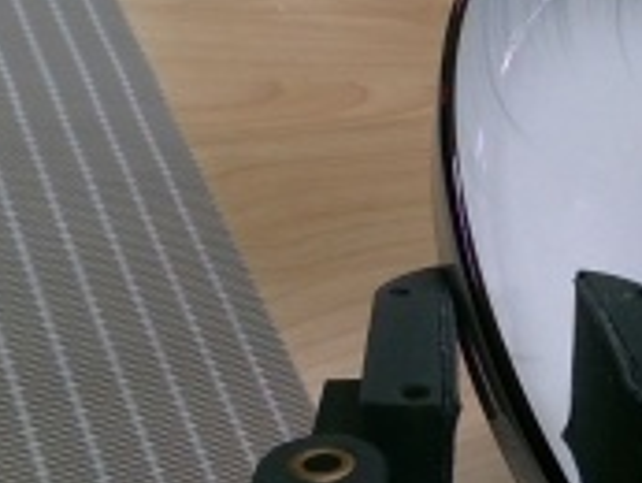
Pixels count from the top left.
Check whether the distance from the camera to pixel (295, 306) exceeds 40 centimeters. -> no
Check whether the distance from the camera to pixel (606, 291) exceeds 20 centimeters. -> no
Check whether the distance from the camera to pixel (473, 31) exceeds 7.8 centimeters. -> yes
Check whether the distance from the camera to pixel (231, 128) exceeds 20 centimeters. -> yes
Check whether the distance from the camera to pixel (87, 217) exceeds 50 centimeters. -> no
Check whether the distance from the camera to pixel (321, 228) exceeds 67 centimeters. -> no
